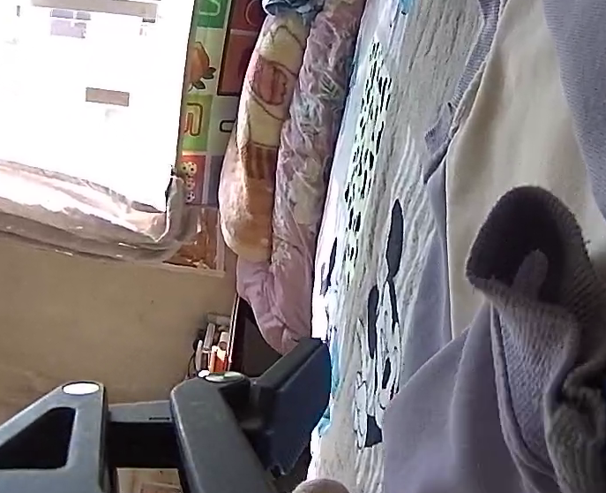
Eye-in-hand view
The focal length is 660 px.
What distance is the spot at 264,102 from the camera at?
roughly 1.41 m
quick check: the spot at 228,31 or the spot at 176,293 closer to cam?
the spot at 228,31
Identify the one closer to the camera: the spot at 190,79 or the spot at 481,38.
the spot at 481,38
Roughly how far is the spot at 481,38 from the spot at 228,31 in the actual scene?
roughly 1.45 m
Work out how far the spot at 418,28 is from the camera's viewpoint.
roughly 0.51 m
